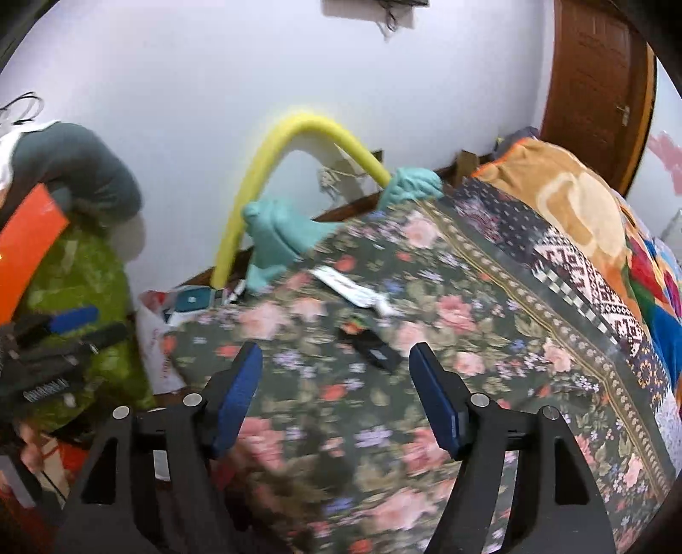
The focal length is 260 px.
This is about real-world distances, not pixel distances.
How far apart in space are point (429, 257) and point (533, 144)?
1.484ft

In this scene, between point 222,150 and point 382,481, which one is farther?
point 222,150

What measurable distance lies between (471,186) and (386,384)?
387 mm

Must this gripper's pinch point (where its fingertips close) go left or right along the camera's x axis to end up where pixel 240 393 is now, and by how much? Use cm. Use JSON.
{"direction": "left", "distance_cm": 3.5}

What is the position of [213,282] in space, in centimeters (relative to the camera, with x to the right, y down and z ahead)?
(-45.3, 0.3, 92.8)

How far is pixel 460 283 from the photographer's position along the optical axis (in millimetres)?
319

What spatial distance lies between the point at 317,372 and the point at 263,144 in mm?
736

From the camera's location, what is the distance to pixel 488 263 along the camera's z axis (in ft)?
1.141

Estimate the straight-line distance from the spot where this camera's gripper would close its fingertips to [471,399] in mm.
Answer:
73

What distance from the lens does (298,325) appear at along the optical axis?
0.934ft

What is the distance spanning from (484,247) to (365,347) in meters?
0.259

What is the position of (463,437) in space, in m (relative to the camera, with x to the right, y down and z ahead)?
(0.038, 0.046, 0.060)

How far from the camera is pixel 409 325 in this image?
280 millimetres

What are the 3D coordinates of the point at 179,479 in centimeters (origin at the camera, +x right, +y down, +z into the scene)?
(-3.7, 4.7, 4.2)

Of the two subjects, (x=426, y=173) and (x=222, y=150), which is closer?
(x=426, y=173)

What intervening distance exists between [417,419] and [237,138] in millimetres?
820

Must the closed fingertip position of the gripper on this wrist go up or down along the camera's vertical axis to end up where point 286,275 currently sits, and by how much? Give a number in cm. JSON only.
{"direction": "up", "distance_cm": 4.7}

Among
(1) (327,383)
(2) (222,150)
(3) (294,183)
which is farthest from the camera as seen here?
(3) (294,183)

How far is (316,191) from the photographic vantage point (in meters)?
0.988

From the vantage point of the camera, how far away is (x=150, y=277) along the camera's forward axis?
30.90 inches

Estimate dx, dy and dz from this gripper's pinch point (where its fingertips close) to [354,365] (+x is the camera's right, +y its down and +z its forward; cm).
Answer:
(2.1, 4.8, 13.0)

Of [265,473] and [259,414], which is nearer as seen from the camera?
[265,473]

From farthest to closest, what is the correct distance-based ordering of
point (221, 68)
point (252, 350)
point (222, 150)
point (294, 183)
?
point (294, 183) → point (222, 150) → point (221, 68) → point (252, 350)

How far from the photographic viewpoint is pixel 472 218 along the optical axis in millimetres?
385

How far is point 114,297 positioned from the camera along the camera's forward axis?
0.491 meters

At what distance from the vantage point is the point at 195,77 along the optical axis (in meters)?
0.476

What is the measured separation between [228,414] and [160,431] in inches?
0.94
